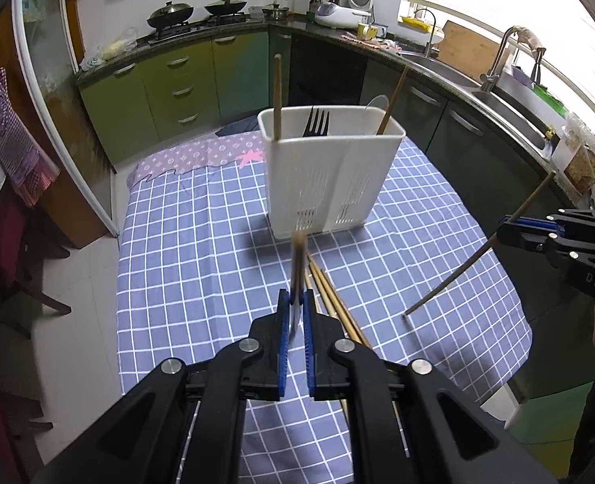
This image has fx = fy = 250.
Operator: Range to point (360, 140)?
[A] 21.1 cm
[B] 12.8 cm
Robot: A
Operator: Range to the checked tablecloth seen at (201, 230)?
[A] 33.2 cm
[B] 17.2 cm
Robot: A
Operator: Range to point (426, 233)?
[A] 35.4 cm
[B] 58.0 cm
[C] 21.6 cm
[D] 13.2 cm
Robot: A
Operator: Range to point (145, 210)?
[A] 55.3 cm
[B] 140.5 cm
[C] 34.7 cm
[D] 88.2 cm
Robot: C
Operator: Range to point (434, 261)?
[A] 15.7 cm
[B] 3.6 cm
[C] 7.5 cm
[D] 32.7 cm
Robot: D
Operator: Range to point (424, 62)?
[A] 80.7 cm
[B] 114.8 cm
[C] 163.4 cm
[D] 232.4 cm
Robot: A
